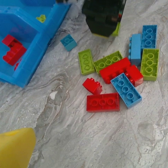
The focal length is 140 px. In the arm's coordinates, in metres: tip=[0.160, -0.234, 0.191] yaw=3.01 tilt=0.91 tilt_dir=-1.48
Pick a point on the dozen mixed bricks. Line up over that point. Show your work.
Dozen mixed bricks: pixel (120, 70)
Going straight down, the gripper lands at: (129, 143)
Offset right in the picture ~ -0.004 m
Offset up in the picture ~ 0.136 m
Picture right, in the arm's axes = (cos(yaw), sin(yaw)) = (cos(3.01), sin(3.01)) = (-0.991, 0.131)
Picture up, in the arm's axes = (-sin(yaw), cos(yaw)) = (-0.131, -0.991)
Move = offset right * picture right + offset up * picture up = -0.004 * (-0.991, 0.131) + 0.136 * (-0.131, -0.991) = (-0.014, -0.135) m
Goal = tip + move = (0.160, -0.234) + (-0.014, -0.135) = (0.146, -0.369) m
Distance to move = sqrt((-0.014)**2 + (-0.135)**2) = 0.136 m
Already lined up (within 0.02 m)? 0.136 >= 0.02, so no
